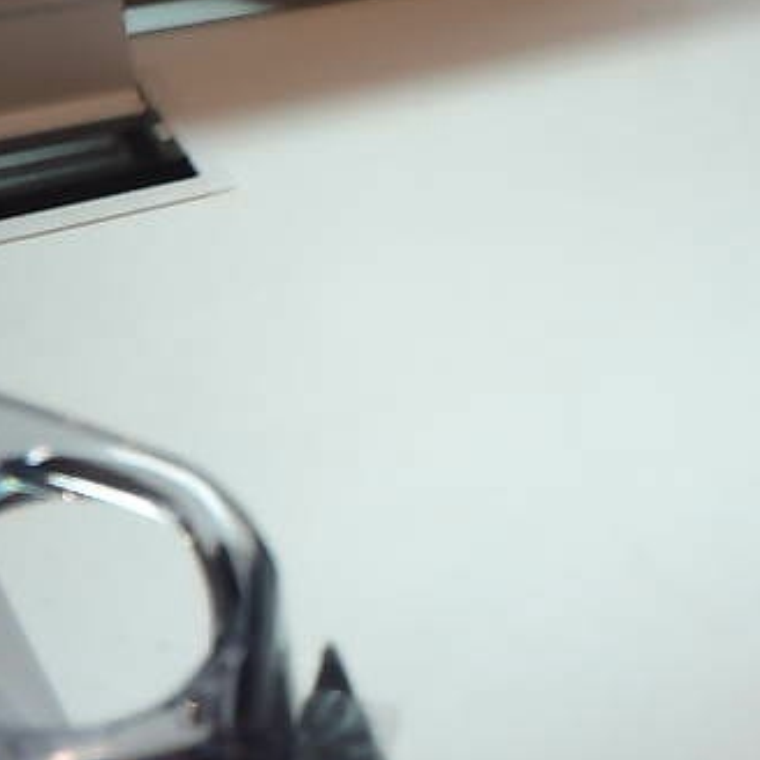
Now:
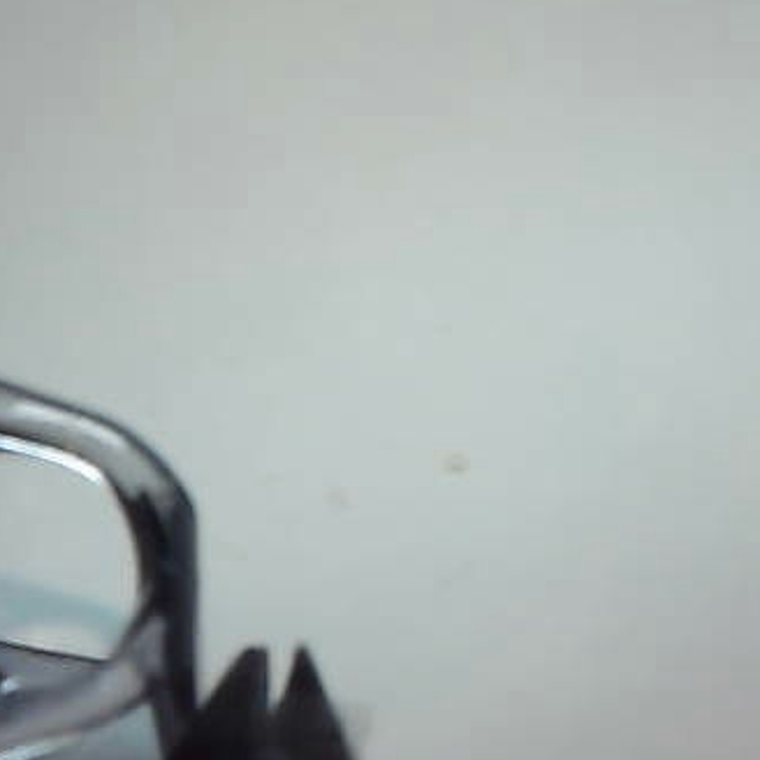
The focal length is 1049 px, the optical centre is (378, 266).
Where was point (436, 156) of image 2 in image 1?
[236, 427]
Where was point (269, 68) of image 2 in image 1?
[129, 375]
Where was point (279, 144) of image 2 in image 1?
[134, 425]
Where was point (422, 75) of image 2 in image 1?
[230, 374]
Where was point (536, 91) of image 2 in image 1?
[303, 381]
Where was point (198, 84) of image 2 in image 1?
[81, 388]
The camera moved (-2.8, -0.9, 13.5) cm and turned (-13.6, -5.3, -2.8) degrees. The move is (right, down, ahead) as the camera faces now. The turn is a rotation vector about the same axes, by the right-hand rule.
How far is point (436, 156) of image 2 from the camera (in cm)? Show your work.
Match in image 1: (236, 427)
Lens distortion: small
With the camera's turn undone = (236, 427) rotated by (13.6, 5.3, 2.8) degrees = (333, 172)
Shift in x = 333 - 436 = -103 px
Pixels from centre = 333 - 378 = -45 px
Depth = (focal length * move right - pixels from centre * move ahead) / shift = (1049 * (-2.8) - (-45) * 13.5) / (-103) = (-2937.2 - (-607.5)) / (-103) = -2329.7 / (-103) = 22.6 cm
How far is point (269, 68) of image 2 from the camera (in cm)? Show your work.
Match in image 1: (129, 375)
Lens distortion: small
With the camera's turn undone = (129, 375) rotated by (13.6, 5.3, 2.8) degrees = (230, 115)
Shift in y = 115 - 68 = 47 px
Pixels from centre = 115 - 266 = -151 px
Depth = (focal length * move down - pixels from centre * move ahead) / shift = (1049 * (-0.9) - (-151) * 13.5) / 47 = (-944.1 - (-2038.5)) / 47 = 1094.4 / 47 = 23.3 cm
